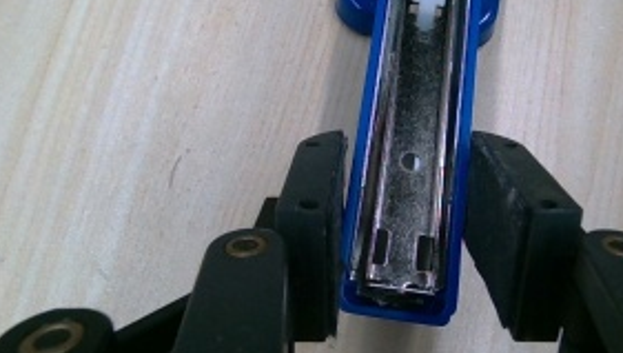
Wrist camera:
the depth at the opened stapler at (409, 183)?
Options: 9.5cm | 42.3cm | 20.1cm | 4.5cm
9.5cm
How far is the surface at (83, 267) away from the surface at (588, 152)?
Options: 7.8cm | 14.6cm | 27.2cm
14.6cm
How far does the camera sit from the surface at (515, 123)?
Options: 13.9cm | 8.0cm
13.9cm
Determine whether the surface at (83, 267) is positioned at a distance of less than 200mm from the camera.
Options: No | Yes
Yes
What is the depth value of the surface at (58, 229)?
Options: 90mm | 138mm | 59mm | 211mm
138mm
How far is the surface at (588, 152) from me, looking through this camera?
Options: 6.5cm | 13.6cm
13.6cm
